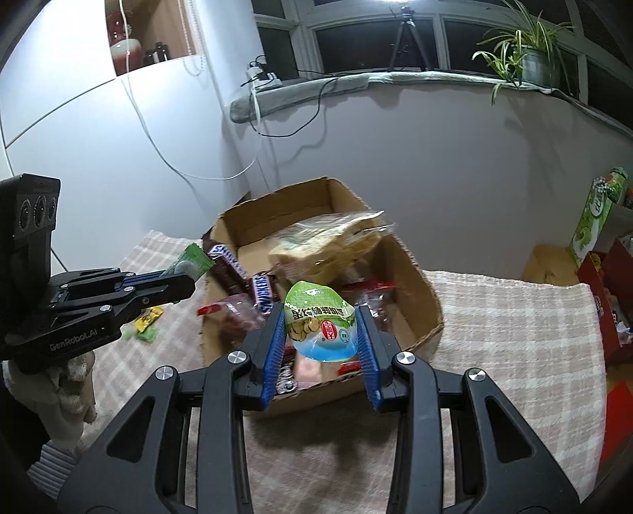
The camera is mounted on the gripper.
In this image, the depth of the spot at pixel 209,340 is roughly 7 inches.
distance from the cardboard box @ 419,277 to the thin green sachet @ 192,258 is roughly 7 inches
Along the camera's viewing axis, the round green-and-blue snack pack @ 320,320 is 4 inches out.
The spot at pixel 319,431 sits 6 inches from the camera.
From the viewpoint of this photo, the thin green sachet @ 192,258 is 6 inches away.
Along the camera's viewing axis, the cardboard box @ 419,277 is 7 inches out.
